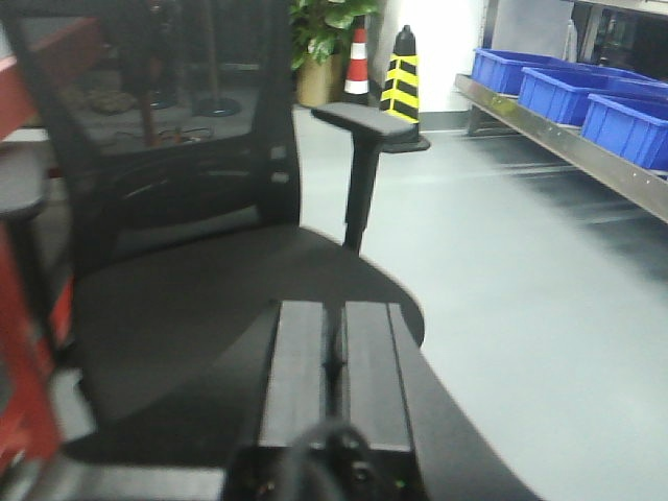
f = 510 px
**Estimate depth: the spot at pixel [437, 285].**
1.61 meters

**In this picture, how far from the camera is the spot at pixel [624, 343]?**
1.40 meters

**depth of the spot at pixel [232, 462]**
0.06 meters

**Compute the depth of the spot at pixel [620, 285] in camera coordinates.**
1.68 meters

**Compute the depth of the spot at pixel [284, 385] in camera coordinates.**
0.09 meters

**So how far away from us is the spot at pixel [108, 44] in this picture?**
0.82 meters

